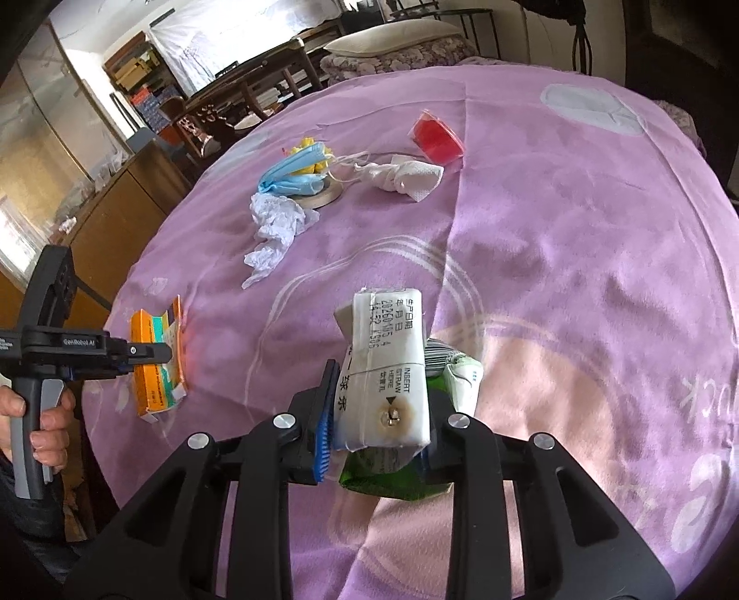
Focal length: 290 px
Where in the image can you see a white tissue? (407, 178)
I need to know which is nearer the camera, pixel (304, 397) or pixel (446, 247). pixel (304, 397)
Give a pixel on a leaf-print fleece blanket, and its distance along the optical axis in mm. leaf-print fleece blanket not visible
